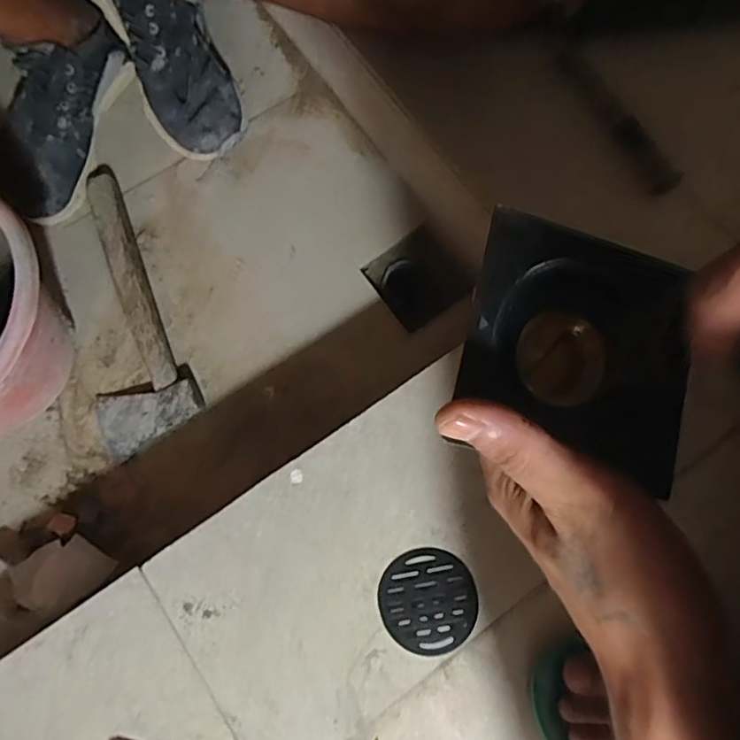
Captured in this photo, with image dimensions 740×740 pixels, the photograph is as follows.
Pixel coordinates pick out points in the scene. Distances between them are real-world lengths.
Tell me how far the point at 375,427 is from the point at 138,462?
0.279 meters

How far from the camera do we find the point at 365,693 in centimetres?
42.5

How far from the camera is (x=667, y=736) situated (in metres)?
0.174

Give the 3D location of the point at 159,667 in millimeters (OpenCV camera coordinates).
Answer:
(-161, 228, 429)

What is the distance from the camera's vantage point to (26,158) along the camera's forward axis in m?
0.643

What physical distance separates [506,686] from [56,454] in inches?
19.52

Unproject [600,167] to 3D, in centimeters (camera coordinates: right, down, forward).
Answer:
(22.8, -20.0, 55.4)

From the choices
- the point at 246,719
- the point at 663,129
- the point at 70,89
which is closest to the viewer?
the point at 246,719

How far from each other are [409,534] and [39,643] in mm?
298

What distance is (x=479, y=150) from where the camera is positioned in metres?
0.555

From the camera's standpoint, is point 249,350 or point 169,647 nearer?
point 169,647

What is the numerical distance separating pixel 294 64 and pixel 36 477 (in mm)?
584

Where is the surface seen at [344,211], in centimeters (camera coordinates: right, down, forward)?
(-3.0, -18.9, 67.1)

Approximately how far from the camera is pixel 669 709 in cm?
17.4

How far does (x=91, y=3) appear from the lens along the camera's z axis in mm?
643

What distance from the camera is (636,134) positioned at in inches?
21.72

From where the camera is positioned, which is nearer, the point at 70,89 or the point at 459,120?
the point at 459,120

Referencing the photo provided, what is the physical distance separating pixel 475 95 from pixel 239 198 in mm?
294

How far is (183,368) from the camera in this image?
24.33 inches

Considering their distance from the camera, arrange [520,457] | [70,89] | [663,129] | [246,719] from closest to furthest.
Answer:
1. [520,457]
2. [246,719]
3. [663,129]
4. [70,89]

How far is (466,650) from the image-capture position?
1.415 feet

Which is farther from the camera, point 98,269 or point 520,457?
point 98,269

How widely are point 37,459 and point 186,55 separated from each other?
47.9 cm
